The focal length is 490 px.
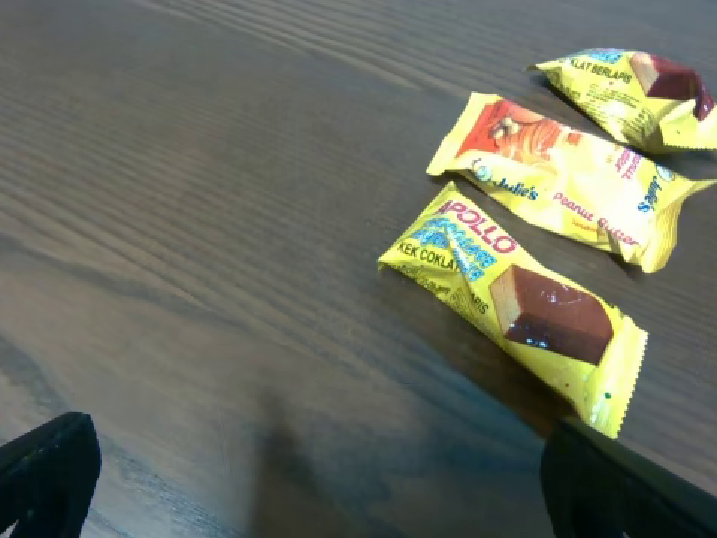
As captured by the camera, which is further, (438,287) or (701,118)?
(701,118)

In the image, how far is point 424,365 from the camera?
0.20m

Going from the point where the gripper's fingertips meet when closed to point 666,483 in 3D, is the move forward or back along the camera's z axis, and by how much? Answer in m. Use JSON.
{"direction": "back", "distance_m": 0.024}

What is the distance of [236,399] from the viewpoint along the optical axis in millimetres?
186

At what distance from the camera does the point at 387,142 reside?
26.6 cm

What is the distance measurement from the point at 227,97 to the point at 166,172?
0.06m

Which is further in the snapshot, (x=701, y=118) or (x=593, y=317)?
(x=701, y=118)

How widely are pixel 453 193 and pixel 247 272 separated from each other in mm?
96

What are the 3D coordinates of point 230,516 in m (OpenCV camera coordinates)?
(-0.045, 0.086, 0.165)

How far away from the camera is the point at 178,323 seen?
200mm

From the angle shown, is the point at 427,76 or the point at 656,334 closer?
the point at 656,334

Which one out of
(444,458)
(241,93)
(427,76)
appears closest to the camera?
(444,458)

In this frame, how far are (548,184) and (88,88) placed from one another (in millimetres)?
256

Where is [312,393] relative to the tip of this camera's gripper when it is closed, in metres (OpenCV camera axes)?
(-0.009, 0.015, 0.096)

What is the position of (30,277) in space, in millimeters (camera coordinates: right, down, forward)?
(-147, 4, 204)

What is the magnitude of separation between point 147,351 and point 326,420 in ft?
0.26

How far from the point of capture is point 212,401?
0.18 metres

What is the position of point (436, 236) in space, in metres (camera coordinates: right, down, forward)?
(0.031, -0.013, 0.199)

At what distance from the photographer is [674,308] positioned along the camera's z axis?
228 millimetres

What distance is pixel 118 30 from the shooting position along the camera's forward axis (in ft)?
0.98

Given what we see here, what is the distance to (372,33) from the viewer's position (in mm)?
318

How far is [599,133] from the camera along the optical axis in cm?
28.5

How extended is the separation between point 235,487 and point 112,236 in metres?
0.13

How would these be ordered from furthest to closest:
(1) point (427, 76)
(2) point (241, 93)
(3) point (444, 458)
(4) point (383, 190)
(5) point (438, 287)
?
(1) point (427, 76) → (2) point (241, 93) → (4) point (383, 190) → (5) point (438, 287) → (3) point (444, 458)

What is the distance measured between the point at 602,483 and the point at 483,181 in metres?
0.17

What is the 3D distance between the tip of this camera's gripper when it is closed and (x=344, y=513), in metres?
0.09

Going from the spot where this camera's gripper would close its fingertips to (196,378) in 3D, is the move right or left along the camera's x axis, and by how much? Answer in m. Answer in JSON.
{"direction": "left", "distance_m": 0.055}
